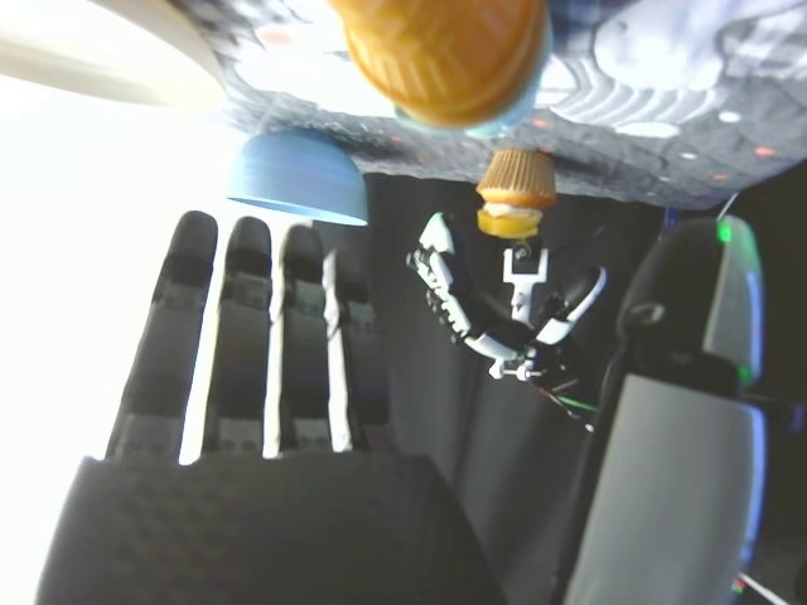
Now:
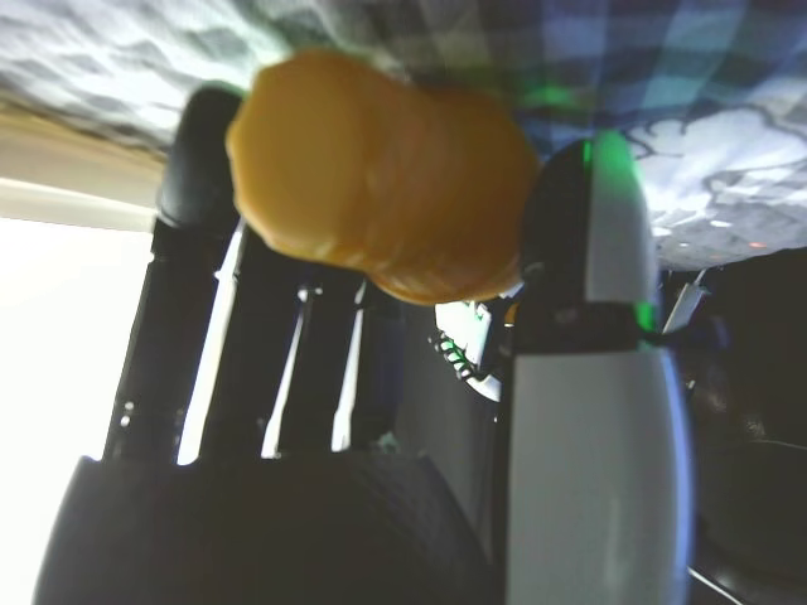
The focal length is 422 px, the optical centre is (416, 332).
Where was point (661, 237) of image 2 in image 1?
[668, 140]
